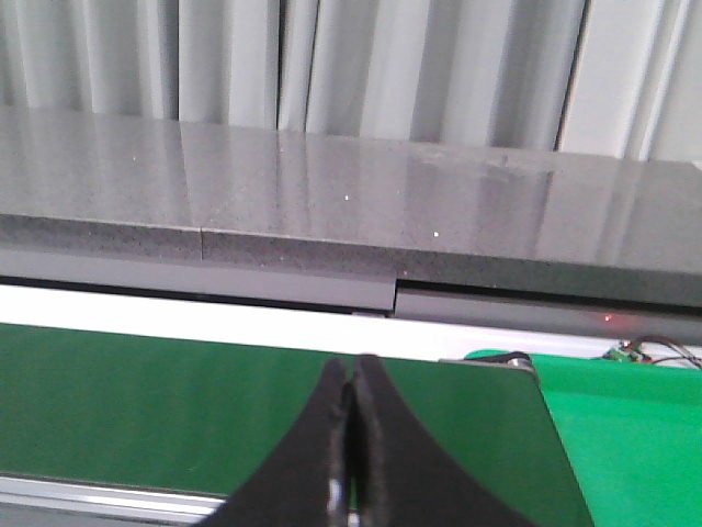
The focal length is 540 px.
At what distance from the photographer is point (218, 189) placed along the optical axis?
28.49 inches

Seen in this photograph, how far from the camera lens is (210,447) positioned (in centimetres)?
33.9

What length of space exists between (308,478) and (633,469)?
0.460 meters

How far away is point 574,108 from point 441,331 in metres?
0.683

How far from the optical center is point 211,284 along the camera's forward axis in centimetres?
63.3

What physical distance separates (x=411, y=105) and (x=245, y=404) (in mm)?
822

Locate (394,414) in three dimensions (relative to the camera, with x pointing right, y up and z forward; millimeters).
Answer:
(8, -26, 87)

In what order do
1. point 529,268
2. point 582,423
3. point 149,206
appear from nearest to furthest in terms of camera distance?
point 582,423 < point 529,268 < point 149,206

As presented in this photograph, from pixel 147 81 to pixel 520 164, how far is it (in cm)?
76.5

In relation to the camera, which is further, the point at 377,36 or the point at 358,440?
the point at 377,36

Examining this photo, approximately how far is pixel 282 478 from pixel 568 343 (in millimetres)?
601

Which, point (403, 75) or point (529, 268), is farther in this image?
point (403, 75)

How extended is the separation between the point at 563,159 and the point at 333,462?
3.543 feet

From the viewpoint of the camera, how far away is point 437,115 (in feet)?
3.685

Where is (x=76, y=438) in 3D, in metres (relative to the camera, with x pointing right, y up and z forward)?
(-0.168, -0.116, 0.338)

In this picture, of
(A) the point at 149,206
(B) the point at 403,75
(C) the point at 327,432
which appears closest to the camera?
(C) the point at 327,432

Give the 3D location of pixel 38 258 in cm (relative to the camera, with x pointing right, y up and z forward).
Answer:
(-35.7, -0.9, 63.0)

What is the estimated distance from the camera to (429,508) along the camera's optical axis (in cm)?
6.3

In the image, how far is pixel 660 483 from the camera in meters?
0.425

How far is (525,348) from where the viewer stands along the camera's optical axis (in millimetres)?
594

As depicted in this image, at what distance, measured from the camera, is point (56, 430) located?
34.3 cm

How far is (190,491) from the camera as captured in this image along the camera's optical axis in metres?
0.308

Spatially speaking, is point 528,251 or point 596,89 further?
point 596,89
